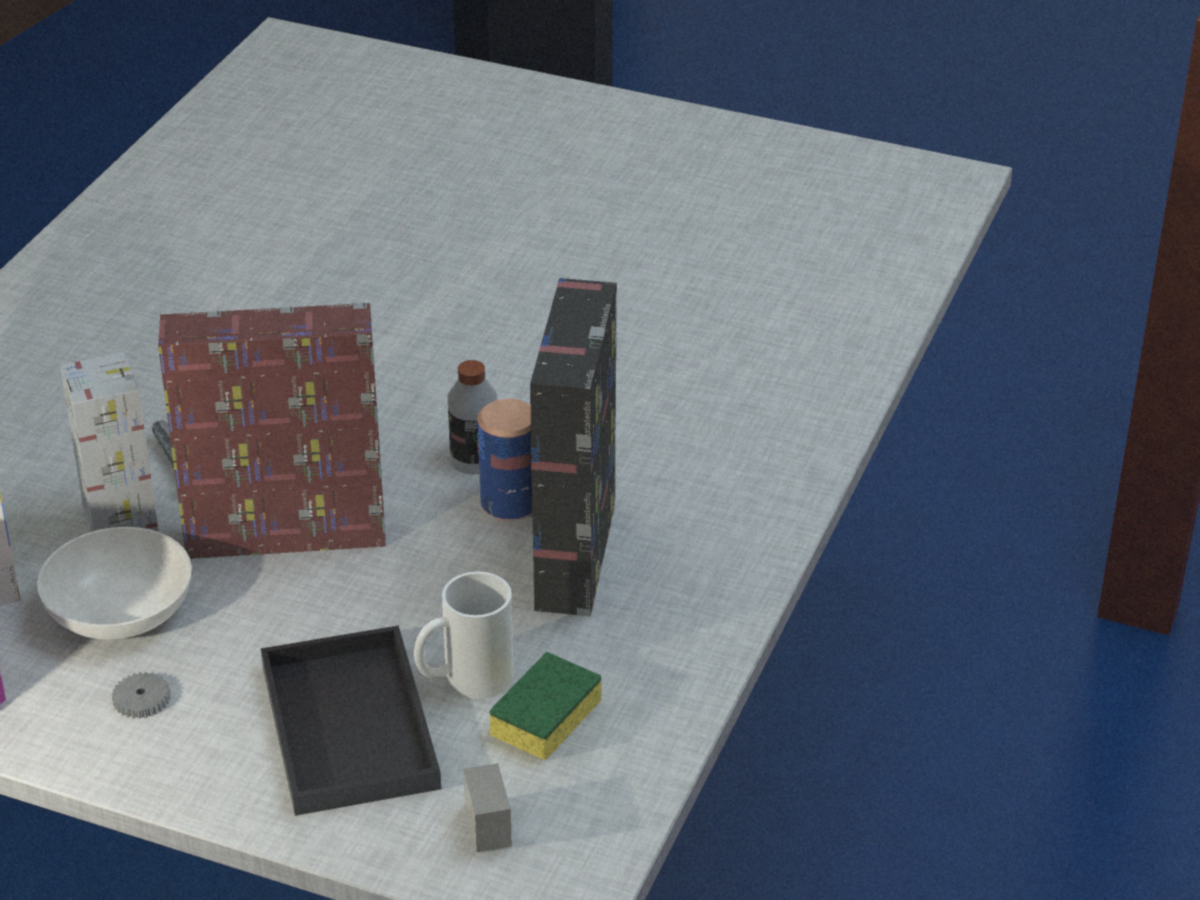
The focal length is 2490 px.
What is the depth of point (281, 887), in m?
3.539
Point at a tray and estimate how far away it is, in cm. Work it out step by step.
Pixel: (349, 720)
Edge pixels: (277, 735), (420, 703)
Size in pixels = sqrt((420 - 277)^2 + (735 - 703)^2) = 147 px
Physical size: about 14.5 cm
Distance = focal length * physical size / size in pixels = 2490 * 14.5 / 147 = 245.6 cm
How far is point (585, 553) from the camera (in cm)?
252.3
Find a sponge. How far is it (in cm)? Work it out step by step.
Pixel: (545, 705)
Edge pixels: (518, 680), (573, 730)
Size in pixels = sqrt((573 - 518)^2 + (730 - 680)^2) = 74 px
Physical size: about 7.4 cm
Distance = focal length * physical size / size in pixels = 2490 * 7.4 / 74 = 249.0 cm
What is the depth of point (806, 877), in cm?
355.5
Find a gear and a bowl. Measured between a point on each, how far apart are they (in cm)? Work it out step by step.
Gear: pixel (141, 695), depth: about 246.7 cm
Bowl: pixel (115, 582), depth: about 260.9 cm
Difference in the image plane: about 11.7 cm
Depth difference = 260.9 - 246.7 = 14.2 cm
Distance = sqrt(difference in the image plane^2 + depth difference^2) = sqrt(11.7^2 + 14.2^2) = 18.4 cm
